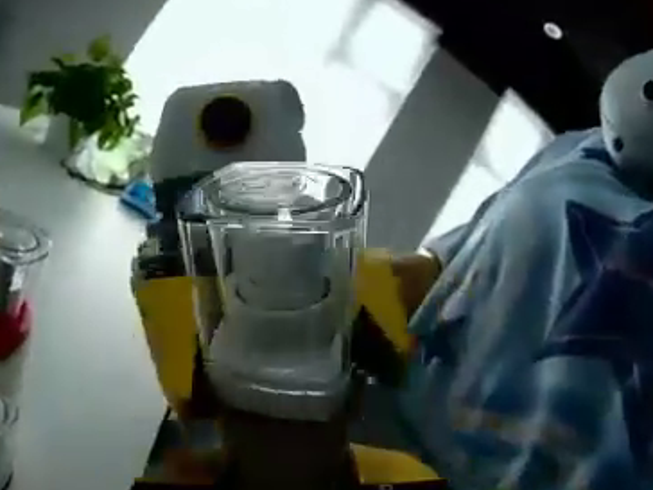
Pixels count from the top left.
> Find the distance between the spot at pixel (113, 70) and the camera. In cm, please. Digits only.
91.3
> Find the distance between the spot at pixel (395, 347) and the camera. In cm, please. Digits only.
8.2
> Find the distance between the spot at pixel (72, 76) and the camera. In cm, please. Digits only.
81.9
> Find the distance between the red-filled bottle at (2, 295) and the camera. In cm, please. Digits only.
10.8
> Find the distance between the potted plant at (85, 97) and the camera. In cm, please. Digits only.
85.7
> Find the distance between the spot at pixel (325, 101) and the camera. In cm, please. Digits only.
247.5
